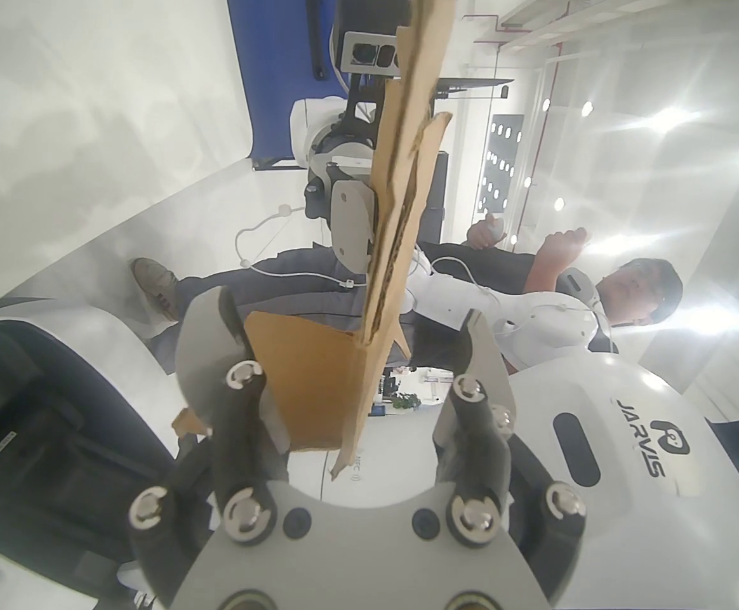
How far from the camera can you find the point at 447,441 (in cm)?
8.4

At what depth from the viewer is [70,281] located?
0.791m

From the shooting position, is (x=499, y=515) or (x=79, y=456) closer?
(x=499, y=515)

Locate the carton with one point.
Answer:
[381, 244]

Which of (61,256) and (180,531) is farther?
(61,256)

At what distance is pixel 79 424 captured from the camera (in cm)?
55.5

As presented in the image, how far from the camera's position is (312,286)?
838 mm

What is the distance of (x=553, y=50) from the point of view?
5931 mm

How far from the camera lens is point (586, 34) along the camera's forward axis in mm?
5192

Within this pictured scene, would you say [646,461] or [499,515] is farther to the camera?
[646,461]

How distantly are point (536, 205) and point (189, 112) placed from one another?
24.682 ft

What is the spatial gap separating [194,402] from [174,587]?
41mm

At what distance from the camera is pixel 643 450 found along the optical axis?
24.1cm

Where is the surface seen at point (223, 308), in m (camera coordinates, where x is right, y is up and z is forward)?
(-0.050, -0.001, 0.103)

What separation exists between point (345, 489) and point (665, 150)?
20.813 ft

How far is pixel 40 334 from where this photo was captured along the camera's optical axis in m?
0.471

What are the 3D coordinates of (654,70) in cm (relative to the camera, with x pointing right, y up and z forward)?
(426.2, 350.5, 416.1)

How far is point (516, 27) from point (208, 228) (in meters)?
7.826
